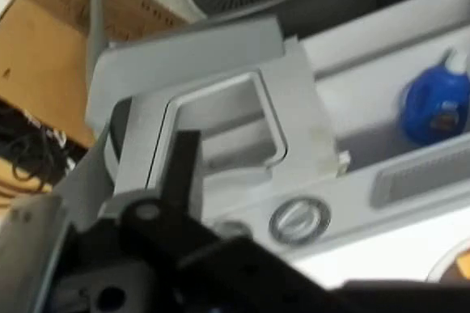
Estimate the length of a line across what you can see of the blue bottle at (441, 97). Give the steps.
Physical size ≈ 7.2 cm
Opposite edges: (408, 89), (468, 104)
Size in pixels = √((468 − 408)² + (104 − 89)²) = 62 px
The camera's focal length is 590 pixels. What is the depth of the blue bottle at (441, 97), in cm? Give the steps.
Depth = focal length × physical size / size in pixels = 590 × 7.2 / 62 = 68.5 cm
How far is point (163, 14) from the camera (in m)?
1.307
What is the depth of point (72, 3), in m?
1.080
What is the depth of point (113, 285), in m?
0.106
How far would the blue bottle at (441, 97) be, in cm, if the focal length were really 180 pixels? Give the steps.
Depth = focal length × physical size / size in pixels = 180 × 7.2 / 62 = 20.9 cm
